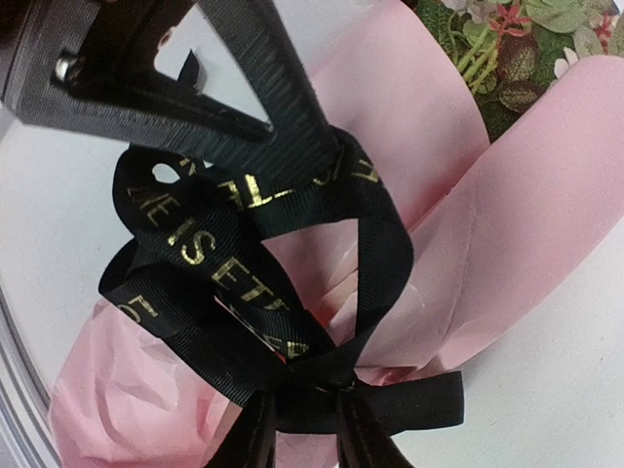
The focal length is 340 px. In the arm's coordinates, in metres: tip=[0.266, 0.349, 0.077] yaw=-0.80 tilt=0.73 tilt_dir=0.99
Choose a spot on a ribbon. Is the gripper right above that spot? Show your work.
Ribbon: at (206, 249)
Going straight down, the gripper lands at: (314, 399)
Offset right in the picture ~ -0.024 m
Offset up in the picture ~ 0.044 m
Picture right, in the arm's axes = (cos(yaw), sin(yaw)) = (cos(-0.80), sin(-0.80)) = (0.697, -0.717)
Picture up, in the arm's axes = (-sin(yaw), cos(yaw)) = (0.717, 0.697)
Move = offset right * picture right + offset up * picture up = -0.024 * (0.697, -0.717) + 0.044 * (0.717, 0.697) = (0.015, 0.048) m
Goal = tip + move = (0.266, 0.349) + (0.015, 0.048) = (0.281, 0.397) m
Length of the move = sqrt(0.015**2 + 0.048**2) = 0.050 m
Lined up (within 0.02 m)? 0.050 >= 0.02, so no
